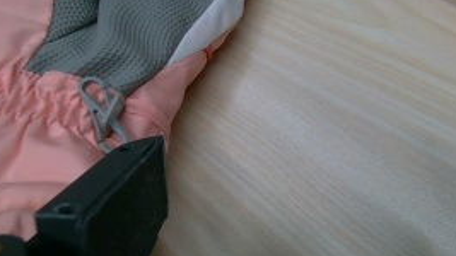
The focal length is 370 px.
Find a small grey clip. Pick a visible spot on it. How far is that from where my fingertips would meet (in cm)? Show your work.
Where the fingertips would meet: pixel (310, 147), depth ≈ 11.2 cm
Small grey clip: pixel (105, 115), depth ≈ 11.5 cm
Ahead = object depth − fingertip depth = 11.5 − 11.2 = 0.3 cm
Right of the fingertips ≈ -6.3 cm
Down from the fingertips ≈ -1.0 cm
Total distance = √(ahead² + right² + down²) = √(0.3² + (-6.3)² + (-1.0)²) = 6.4 cm
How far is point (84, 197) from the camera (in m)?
0.064
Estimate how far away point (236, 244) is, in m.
0.126
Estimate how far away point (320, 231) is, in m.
0.126
